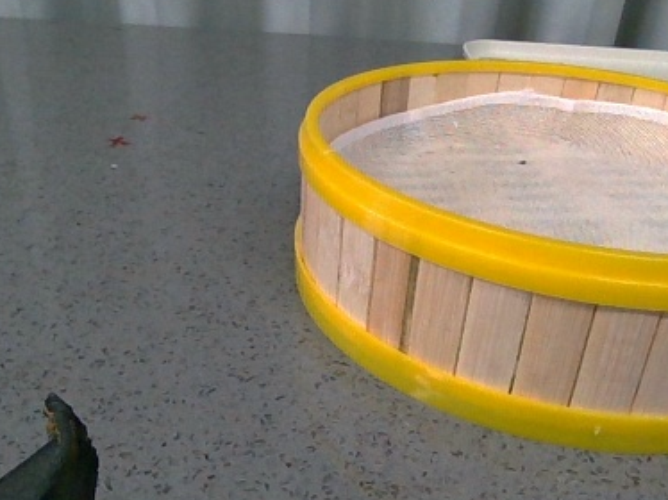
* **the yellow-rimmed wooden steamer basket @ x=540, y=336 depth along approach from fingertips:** 3.7 inches
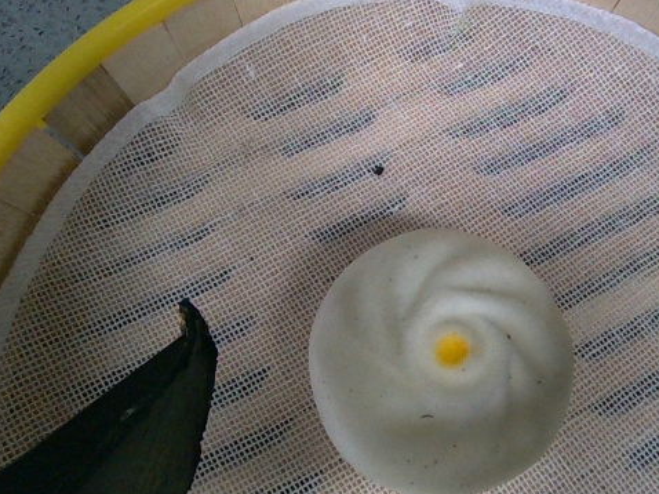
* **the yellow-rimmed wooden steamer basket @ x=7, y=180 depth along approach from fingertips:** 1.0 inches
